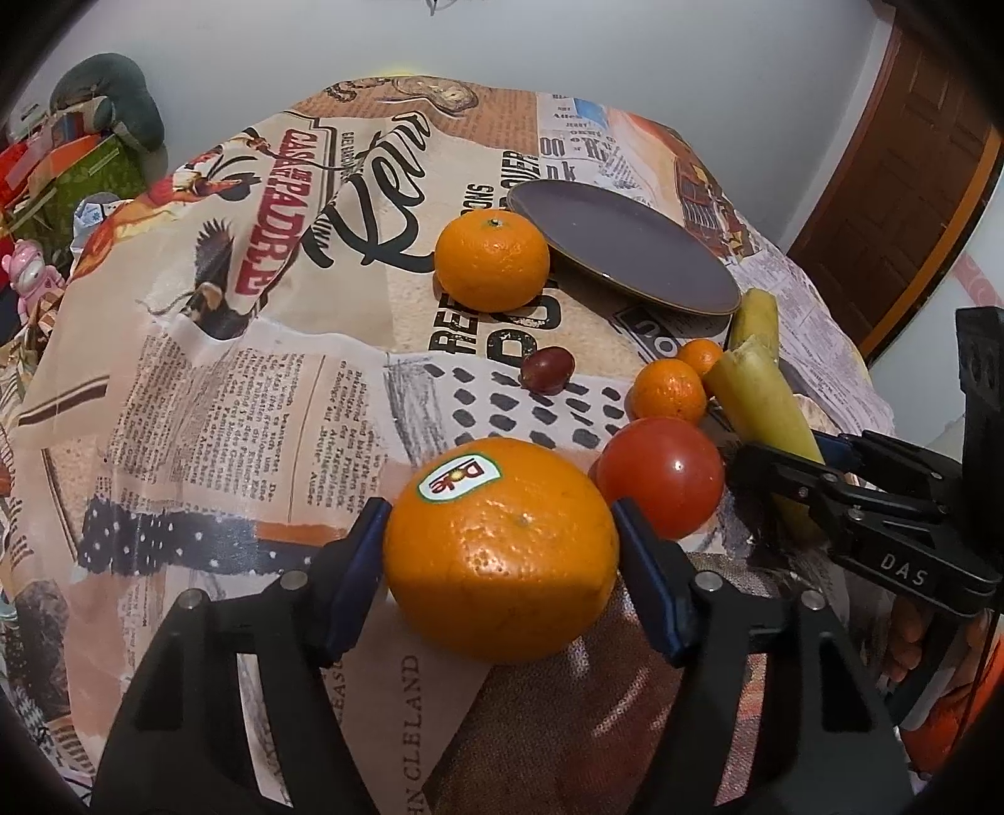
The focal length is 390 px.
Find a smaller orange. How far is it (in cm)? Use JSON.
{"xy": [493, 260], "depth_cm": 18.5}
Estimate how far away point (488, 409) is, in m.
0.167
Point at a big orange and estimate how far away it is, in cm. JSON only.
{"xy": [502, 564], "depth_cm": 7.9}
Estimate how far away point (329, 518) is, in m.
0.124
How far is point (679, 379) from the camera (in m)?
0.163
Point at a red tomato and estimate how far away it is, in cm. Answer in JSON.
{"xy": [661, 476], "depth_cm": 12.0}
